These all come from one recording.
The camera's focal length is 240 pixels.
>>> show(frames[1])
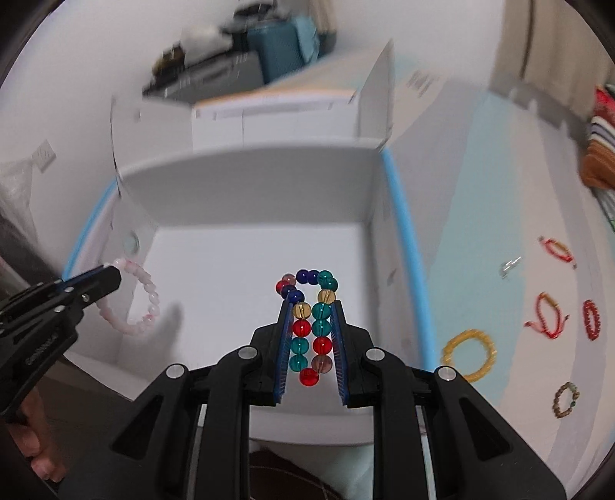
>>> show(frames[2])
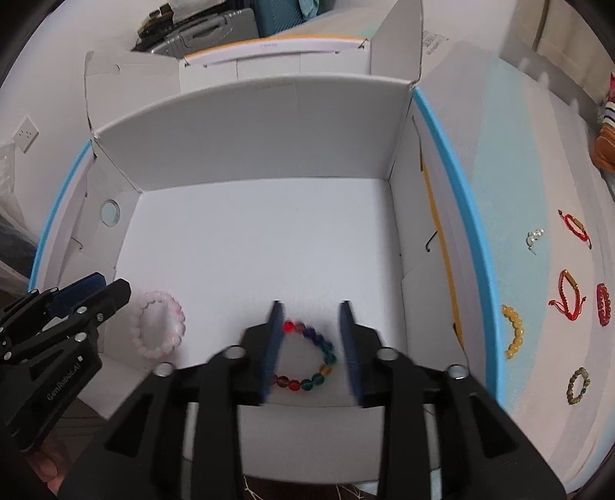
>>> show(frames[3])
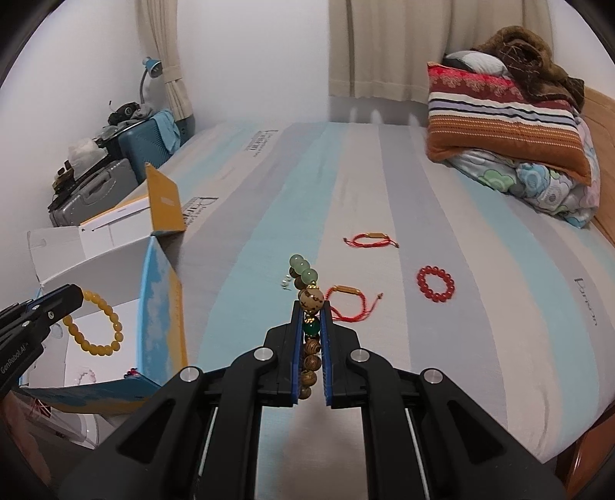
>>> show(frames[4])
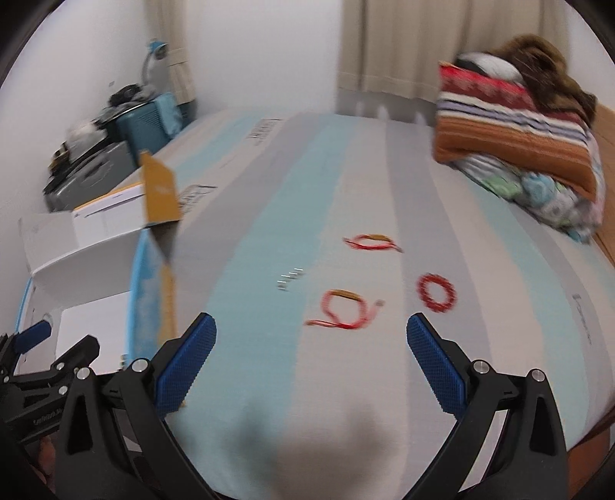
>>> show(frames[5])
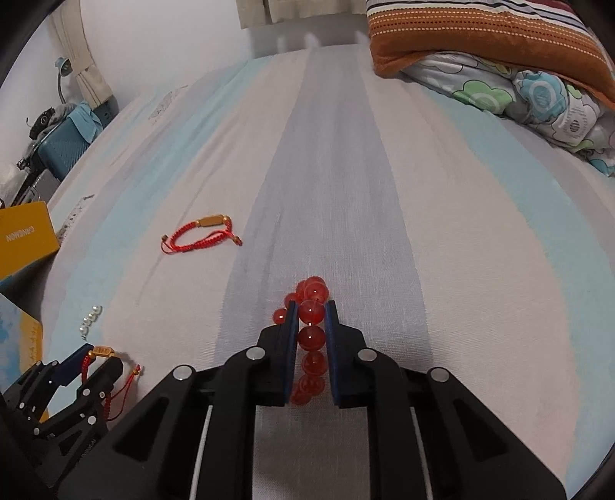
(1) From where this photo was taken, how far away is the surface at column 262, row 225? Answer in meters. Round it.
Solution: About 0.21 meters
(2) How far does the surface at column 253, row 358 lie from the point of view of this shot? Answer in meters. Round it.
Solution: About 0.07 meters
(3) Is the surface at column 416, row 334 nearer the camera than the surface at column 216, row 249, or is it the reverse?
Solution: The surface at column 416, row 334
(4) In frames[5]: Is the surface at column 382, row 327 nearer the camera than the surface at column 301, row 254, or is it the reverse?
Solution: The surface at column 382, row 327
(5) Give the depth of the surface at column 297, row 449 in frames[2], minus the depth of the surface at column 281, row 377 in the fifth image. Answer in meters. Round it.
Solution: 0.08 meters
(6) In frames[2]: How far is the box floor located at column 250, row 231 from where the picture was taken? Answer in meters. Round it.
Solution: About 0.22 meters
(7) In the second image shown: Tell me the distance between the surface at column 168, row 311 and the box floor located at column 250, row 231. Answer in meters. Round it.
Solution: About 0.11 meters
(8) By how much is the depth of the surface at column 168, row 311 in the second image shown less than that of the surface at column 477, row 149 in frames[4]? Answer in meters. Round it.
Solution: 0.42 meters
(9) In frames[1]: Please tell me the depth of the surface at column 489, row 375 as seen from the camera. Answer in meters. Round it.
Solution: About 0.18 meters
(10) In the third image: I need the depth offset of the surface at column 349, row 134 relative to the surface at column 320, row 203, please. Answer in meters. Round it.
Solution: About 0.38 meters
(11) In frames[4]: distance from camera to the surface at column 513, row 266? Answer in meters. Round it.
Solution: About 0.38 meters
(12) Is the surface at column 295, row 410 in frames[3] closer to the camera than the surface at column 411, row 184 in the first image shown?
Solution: Yes
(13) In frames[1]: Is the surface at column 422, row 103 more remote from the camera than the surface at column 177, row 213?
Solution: Yes
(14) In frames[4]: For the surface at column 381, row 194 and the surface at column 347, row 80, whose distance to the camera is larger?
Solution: The surface at column 347, row 80
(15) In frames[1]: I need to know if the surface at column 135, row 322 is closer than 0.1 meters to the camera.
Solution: No
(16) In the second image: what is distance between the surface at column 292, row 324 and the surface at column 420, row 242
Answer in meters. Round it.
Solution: About 0.12 meters
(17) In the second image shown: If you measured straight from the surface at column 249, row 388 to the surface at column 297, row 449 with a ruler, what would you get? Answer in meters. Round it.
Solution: About 0.15 meters
